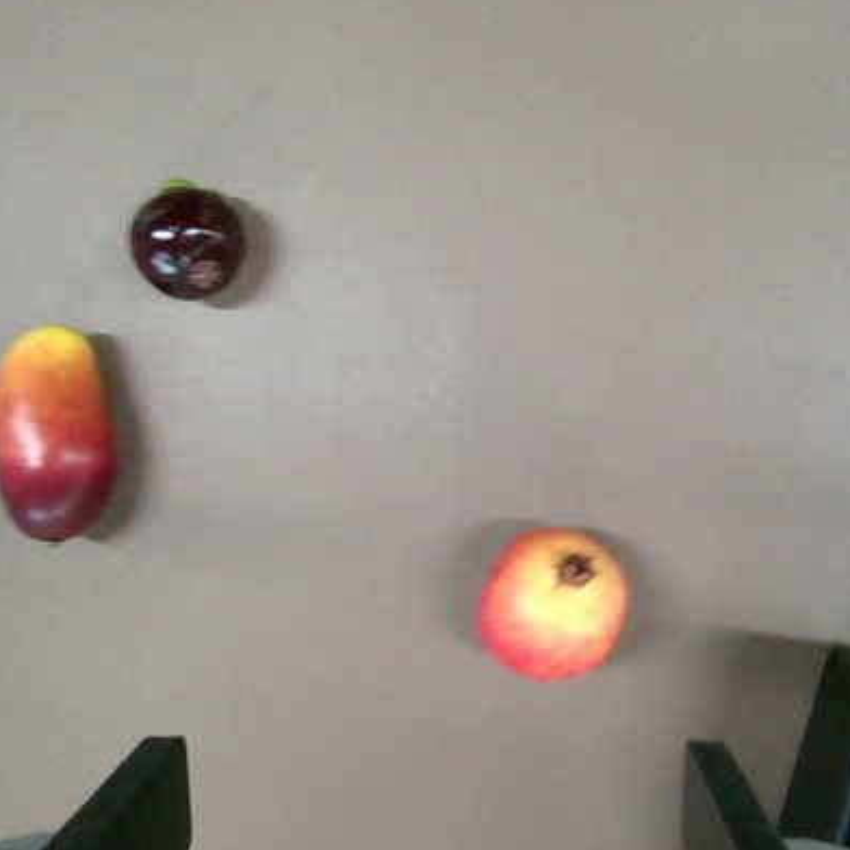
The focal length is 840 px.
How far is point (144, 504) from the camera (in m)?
0.506
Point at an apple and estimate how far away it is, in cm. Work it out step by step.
Location: (556, 597)
Edges: (526, 676), (582, 535)
Size in the image = √((582 − 526)² + (676 − 535)²) = 152 px
Real size ≈ 7.6 cm
Distance from the camera = focal length × real size / size in the image = 840 × 7.6 / 152 = 42.0 cm
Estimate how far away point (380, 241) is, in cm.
47.6
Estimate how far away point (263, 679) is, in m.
0.505
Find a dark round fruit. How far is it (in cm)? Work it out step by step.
Location: (185, 235)
Edges: (149, 281), (229, 202)
Size in the image = √((229 − 149)² + (281 − 202)²) = 112 px
Real size ≈ 6.1 cm
Distance from the camera = focal length × real size / size in the image = 840 × 6.1 / 112 = 45.8 cm
